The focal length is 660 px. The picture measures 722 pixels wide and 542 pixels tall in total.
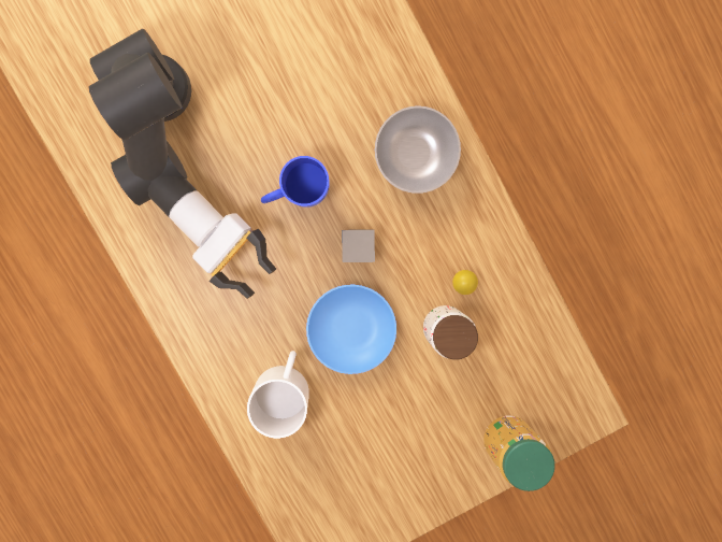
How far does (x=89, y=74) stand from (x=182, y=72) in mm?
155

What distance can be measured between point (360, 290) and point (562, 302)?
33.0 cm

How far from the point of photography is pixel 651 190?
1.777m

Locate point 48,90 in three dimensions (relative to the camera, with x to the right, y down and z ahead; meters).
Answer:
(-0.487, -0.281, 1.022)

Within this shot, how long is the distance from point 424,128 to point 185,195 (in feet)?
1.257

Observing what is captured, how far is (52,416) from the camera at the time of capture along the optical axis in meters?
1.751

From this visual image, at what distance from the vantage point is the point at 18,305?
172.5 cm

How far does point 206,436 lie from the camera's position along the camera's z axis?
1.774m

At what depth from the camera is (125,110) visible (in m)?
0.769

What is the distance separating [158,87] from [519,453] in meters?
0.698

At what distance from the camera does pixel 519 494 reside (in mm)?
1824

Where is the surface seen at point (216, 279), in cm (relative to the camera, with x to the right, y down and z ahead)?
(-21.2, 1.2, 96.5)

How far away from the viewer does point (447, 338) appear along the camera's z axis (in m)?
0.973

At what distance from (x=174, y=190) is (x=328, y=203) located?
243 millimetres

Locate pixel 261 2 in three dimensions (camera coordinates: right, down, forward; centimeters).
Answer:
(-15.5, -41.6, 102.6)

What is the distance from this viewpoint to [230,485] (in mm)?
1787

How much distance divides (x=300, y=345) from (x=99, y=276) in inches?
35.10

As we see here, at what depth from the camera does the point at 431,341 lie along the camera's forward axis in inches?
39.07
